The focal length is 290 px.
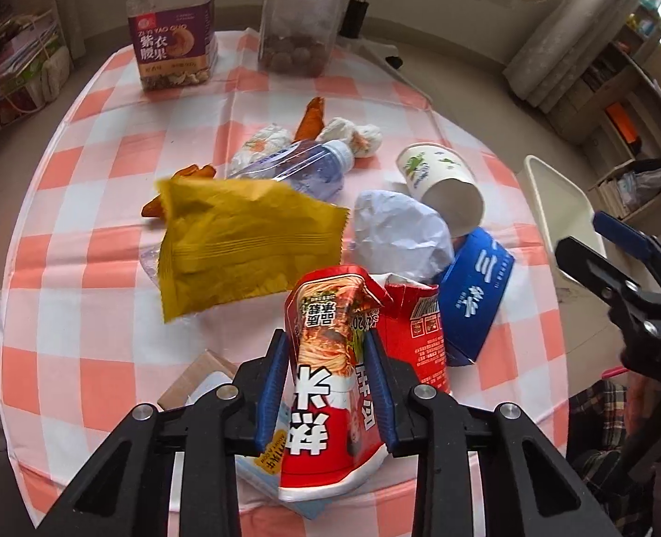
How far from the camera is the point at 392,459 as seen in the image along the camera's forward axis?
17.9 centimetres

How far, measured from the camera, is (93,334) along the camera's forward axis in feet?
0.532

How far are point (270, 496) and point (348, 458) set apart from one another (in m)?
0.094

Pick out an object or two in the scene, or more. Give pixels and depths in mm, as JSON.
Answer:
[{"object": "crushed red noodle cup", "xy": [332, 388], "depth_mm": 88}, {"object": "blue box", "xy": [477, 295], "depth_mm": 195}, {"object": "checked table", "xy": [99, 286], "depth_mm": 175}]

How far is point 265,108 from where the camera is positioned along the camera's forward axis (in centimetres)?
27.0

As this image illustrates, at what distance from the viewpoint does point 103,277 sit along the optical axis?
17.8 centimetres

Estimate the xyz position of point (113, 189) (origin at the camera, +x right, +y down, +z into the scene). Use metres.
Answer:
(-0.202, -0.074, 0.205)

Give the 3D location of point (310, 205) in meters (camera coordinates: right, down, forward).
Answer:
(-0.012, -0.038, 0.173)

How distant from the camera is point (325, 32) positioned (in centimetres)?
25.9

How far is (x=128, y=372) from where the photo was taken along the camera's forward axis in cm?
16.1

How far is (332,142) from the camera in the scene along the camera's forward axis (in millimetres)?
220

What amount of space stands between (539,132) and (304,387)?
4.967 feet

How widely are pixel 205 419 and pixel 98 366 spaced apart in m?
0.173

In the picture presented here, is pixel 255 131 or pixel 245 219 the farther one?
pixel 255 131

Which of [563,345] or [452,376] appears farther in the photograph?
[563,345]

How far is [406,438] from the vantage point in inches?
2.49

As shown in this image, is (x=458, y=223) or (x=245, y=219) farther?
(x=458, y=223)

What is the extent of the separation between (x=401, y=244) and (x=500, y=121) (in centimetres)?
111.1
